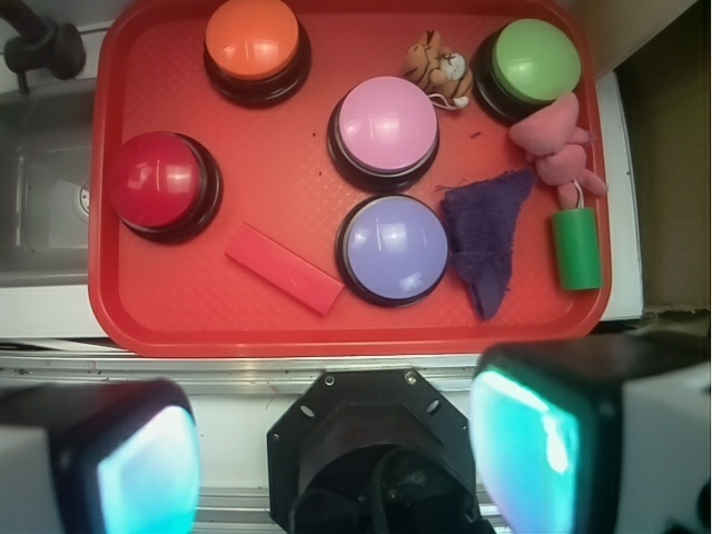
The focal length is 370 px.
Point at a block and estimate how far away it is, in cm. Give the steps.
Location: (285, 269)
Edges: (233, 237), (334, 301)
Span in the image = sqrt((334 - 233)^2 + (301 - 237)^2) = 120 px
Physical span ≈ 9.0 cm
Distance from the camera = focal length * physical span / span in the image = 370 * 9.0 / 120 = 27.8 cm
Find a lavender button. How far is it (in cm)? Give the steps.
Location: (393, 246)
Edges: (394, 196), (394, 305)
Span in the image = 305 - 196 = 109 px
Physical span ≈ 7.9 cm
Distance from the camera = focal length * physical span / span in the image = 370 * 7.9 / 109 = 26.8 cm
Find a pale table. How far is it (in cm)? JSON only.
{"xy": [625, 167], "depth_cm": 29.1}
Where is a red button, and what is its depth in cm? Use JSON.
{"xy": [160, 184], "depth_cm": 25.5}
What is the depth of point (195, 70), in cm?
29.0
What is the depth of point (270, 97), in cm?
28.1
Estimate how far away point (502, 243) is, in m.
0.278
